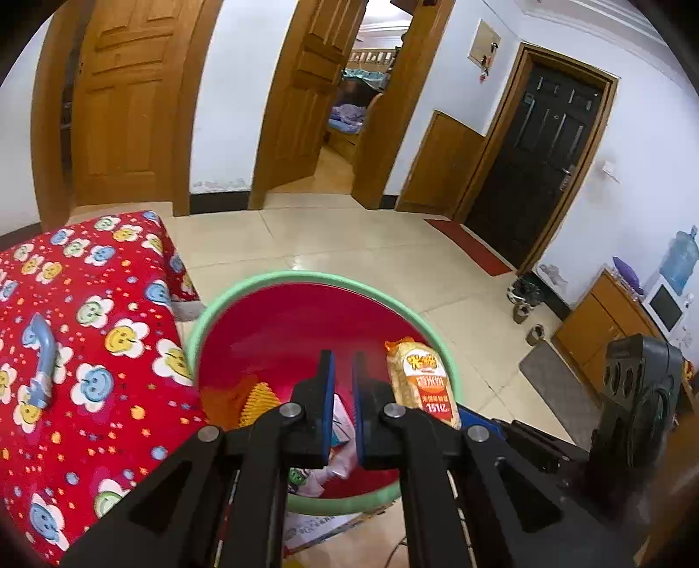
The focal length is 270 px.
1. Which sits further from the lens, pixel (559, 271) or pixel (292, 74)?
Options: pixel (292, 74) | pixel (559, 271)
pixel (559, 271)
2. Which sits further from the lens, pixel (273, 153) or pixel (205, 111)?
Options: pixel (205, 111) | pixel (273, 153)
pixel (273, 153)
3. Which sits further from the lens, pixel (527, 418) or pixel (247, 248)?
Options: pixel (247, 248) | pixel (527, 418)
pixel (247, 248)
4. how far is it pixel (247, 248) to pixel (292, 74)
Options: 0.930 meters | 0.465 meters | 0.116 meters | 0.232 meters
0.930 meters
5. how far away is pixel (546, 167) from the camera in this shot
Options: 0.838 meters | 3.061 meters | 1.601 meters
1.601 meters
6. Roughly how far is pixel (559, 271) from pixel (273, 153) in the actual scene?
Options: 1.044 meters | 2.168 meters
2.168 meters
